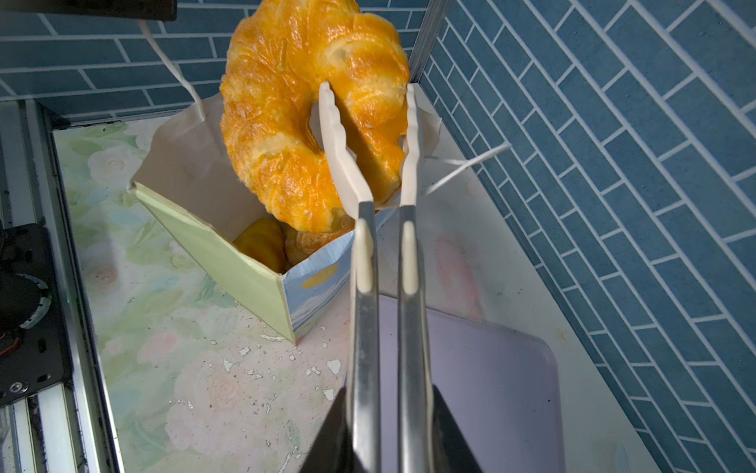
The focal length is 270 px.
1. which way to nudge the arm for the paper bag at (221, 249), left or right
left
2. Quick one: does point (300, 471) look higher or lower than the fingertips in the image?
lower
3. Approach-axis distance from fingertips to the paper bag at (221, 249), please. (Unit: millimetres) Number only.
103
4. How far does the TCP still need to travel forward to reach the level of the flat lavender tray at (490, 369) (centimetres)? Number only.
26.3
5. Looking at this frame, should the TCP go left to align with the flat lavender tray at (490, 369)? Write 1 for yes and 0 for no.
0
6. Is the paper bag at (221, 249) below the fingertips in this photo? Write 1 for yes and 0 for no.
0
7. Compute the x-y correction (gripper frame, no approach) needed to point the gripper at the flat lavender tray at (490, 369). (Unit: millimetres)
189 to the right, then 299 down
